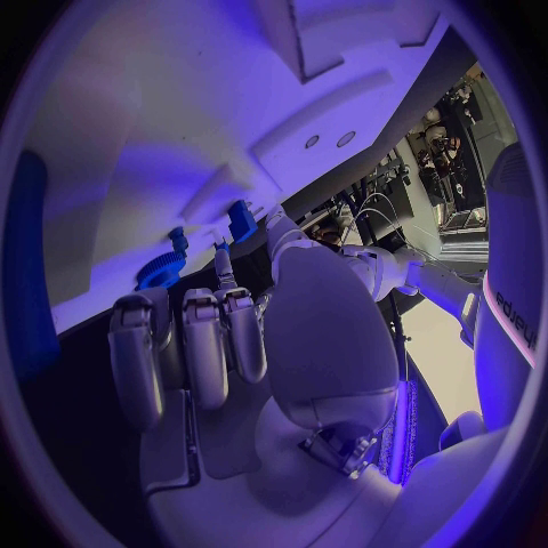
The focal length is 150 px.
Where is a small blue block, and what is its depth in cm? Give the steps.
Position in the image: (242, 225)
Edge pixels: (229, 226), (252, 215)
Size in the image = sqrt((252 - 229)^2 + (226 - 215)^2) = 25 px
Physical size ≈ 2.2 cm
Depth = focal length * physical size / size in the image = 150 * 2.2 / 25 = 13.2 cm
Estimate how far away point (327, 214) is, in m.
1.46
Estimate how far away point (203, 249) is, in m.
0.22
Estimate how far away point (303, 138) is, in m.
0.09
